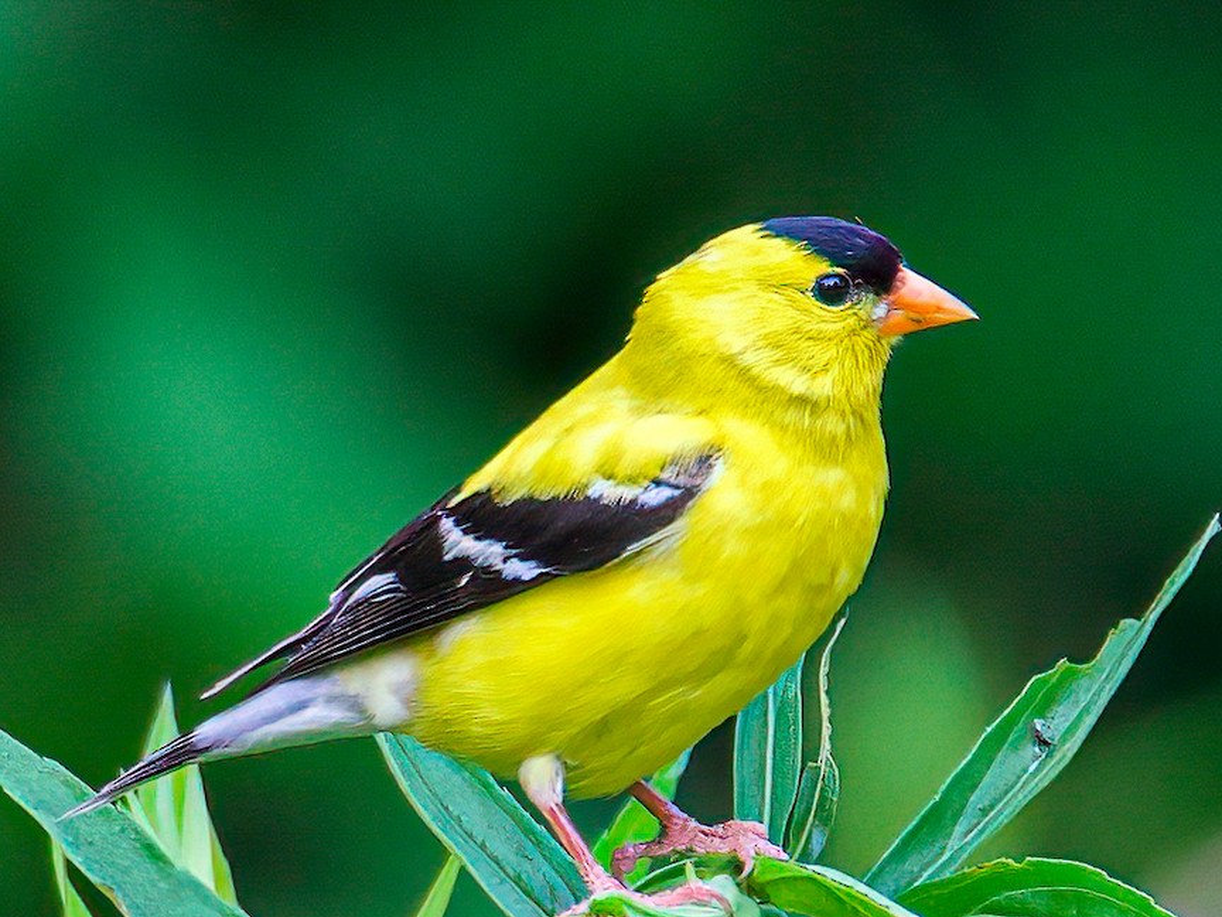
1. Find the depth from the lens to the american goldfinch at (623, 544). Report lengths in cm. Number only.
34.9
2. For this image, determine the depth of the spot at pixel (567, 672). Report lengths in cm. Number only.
34.7
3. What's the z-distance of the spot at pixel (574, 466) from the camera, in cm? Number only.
36.4
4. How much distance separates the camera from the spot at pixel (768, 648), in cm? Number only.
34.4
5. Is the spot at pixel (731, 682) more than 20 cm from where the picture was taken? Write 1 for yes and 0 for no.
1
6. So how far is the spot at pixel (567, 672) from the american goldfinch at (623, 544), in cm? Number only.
1.8
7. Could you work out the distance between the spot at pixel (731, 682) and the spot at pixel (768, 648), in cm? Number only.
0.7
